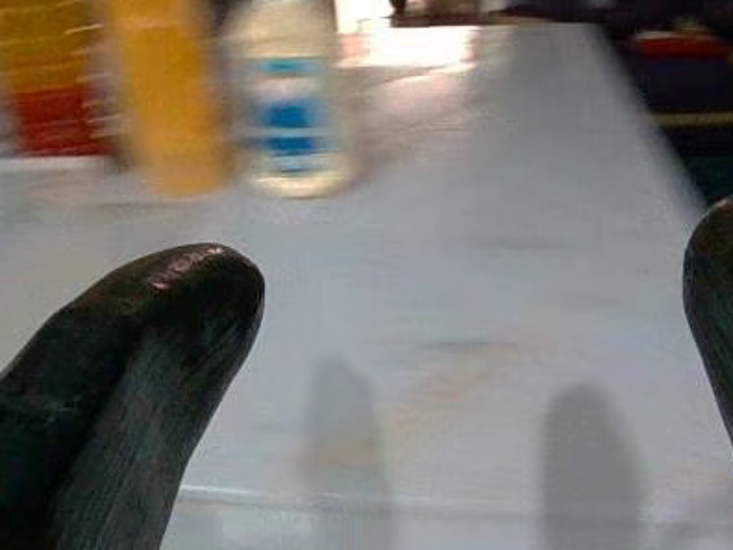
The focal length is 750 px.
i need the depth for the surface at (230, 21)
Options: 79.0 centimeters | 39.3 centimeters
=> 39.3 centimeters
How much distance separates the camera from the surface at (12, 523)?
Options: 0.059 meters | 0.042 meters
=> 0.059 meters
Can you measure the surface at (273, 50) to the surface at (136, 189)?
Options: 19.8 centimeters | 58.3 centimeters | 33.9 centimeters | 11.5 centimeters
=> 11.5 centimeters
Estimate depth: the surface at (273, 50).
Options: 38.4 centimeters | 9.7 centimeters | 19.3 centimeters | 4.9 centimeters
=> 38.4 centimeters
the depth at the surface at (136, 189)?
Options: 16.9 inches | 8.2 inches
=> 16.9 inches
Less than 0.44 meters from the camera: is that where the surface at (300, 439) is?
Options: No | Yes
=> Yes
